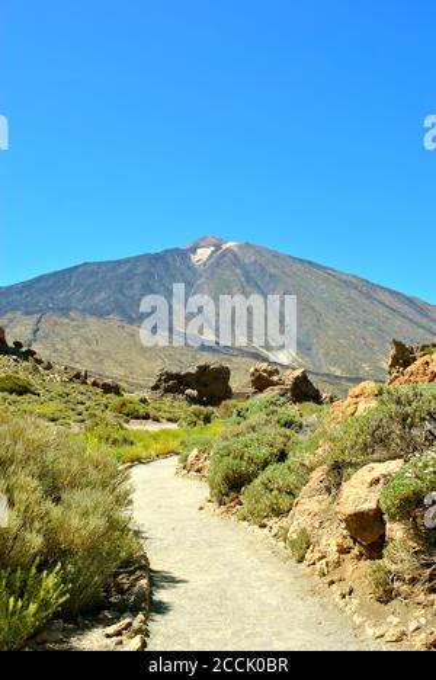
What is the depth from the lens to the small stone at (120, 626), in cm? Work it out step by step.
Edge pixels: (104, 636), (132, 621)
Real size across the view ≈ 28.8 cm
Size in the image = √((132 − 104)² + (636 − 621)²) = 32 px
Focal length ≈ 700 px
Depth = focal length × real size ÷ size in the image = 700 × 28.8 ÷ 32 = 630.0 cm
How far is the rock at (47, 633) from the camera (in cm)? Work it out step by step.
Edge pixels: (34, 638), (63, 638)
Real size across the view ≈ 23.9 cm
Size in the image = 63 − 34 = 29 px
Depth = focal length × real size ÷ size in the image = 700 × 23.9 ÷ 29 = 576.9 cm
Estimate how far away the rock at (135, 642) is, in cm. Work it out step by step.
Edge pixels: (125, 646), (146, 646)
Real size across the view ≈ 18.1 cm
Size in the image = 146 − 125 = 21 px
Depth = focal length × real size ÷ size in the image = 700 × 18.1 ÷ 21 = 603.3 cm
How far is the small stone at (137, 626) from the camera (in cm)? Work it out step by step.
Edge pixels: (141, 613), (130, 637)
Real size across the view ≈ 24.5 cm
Size in the image = √((141 − 130)² + (637 − 613)²) = 26 px
Depth = focal length × real size ÷ size in the image = 700 × 24.5 ÷ 26 = 659.6 cm
